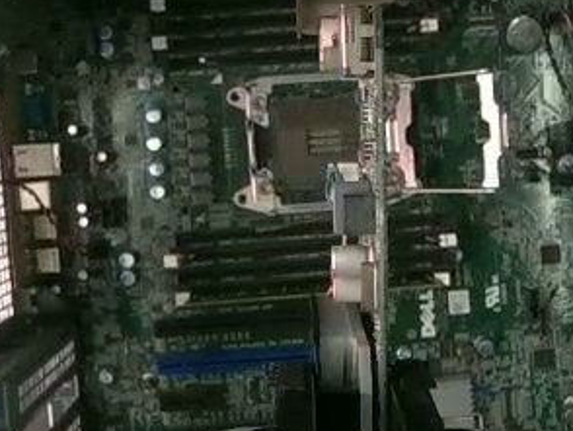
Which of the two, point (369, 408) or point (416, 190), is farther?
point (416, 190)

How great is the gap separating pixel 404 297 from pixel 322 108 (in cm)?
11.4

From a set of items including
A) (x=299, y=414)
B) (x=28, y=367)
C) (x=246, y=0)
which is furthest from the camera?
(x=246, y=0)

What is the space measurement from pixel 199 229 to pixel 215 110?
66 mm

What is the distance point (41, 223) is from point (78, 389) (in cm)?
9.3

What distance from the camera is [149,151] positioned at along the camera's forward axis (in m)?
0.424

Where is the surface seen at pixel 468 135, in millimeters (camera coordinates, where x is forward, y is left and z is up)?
(421, -101, 45)

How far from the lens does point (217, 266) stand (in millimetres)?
426

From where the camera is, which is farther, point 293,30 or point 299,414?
point 293,30

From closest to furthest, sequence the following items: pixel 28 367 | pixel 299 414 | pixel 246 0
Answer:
pixel 299 414
pixel 28 367
pixel 246 0

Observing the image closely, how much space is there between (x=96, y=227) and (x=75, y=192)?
0.89 inches

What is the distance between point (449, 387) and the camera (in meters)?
0.426

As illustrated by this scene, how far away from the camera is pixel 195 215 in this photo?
0.427 metres

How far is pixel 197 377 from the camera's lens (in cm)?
43.6

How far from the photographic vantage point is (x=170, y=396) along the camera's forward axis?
0.438 meters

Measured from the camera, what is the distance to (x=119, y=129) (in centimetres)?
42.4

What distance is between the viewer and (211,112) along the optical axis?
1.382ft

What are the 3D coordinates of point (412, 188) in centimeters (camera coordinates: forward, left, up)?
(41.5, -6.8, 1.5)

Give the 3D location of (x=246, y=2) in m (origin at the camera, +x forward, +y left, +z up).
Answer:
(0.414, 0.022, 0.116)

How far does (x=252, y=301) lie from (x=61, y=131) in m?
0.140

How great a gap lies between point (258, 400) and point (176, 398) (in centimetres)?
4.5

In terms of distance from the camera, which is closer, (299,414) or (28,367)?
(299,414)

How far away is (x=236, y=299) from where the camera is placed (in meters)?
0.429
